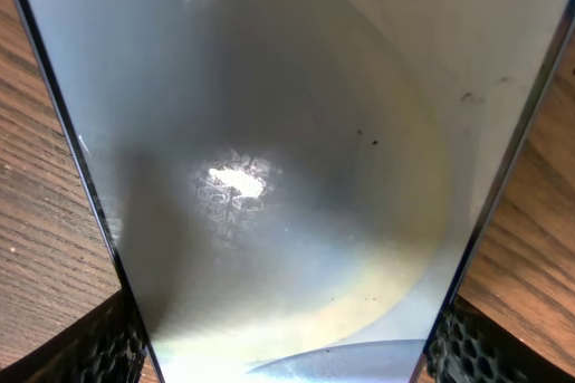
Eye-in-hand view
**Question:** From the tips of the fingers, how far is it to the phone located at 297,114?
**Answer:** Close to 2.2 inches.

